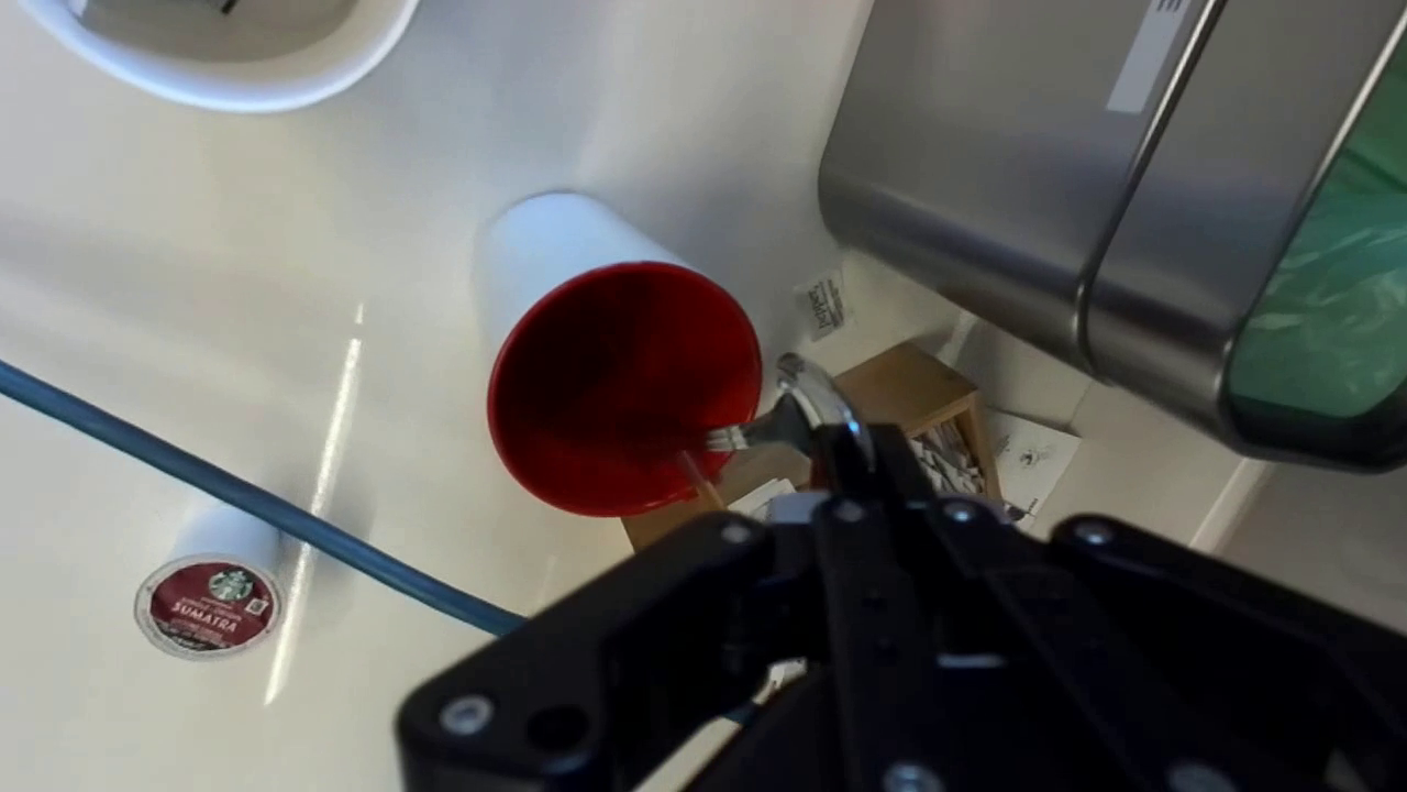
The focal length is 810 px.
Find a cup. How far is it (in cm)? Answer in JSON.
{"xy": [618, 333], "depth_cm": 31.0}
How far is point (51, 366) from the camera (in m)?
0.296
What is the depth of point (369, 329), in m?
0.330
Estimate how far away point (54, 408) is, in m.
0.249
